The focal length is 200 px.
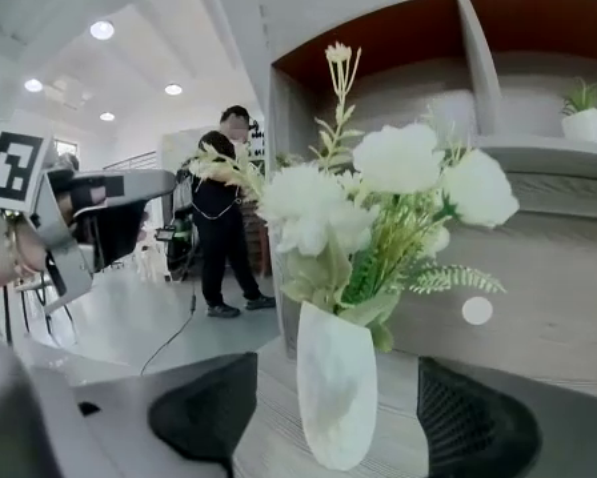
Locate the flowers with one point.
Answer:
(377, 201)

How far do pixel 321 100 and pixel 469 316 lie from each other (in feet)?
1.665

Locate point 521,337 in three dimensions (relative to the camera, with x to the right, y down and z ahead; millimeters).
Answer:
(344, 148, 172)

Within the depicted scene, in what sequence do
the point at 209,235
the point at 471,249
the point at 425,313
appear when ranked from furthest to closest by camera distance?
the point at 209,235 > the point at 425,313 > the point at 471,249

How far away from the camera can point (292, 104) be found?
35.6 cm

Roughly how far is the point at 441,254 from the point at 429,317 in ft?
0.382

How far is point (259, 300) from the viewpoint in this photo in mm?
1669

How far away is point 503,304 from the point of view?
200 millimetres

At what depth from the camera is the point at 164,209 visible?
271.5cm

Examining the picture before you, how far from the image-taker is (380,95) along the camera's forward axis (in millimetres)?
311

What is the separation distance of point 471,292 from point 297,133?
0.412 m

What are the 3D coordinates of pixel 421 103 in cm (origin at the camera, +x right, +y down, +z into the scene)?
(18.9, -23.2, 26.4)

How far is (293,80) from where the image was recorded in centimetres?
35.3

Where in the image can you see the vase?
(339,385)

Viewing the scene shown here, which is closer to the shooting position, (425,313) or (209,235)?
(425,313)

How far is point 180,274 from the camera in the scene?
2.814 meters

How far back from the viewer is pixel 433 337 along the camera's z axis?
280 millimetres

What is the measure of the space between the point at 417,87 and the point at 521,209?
257 millimetres
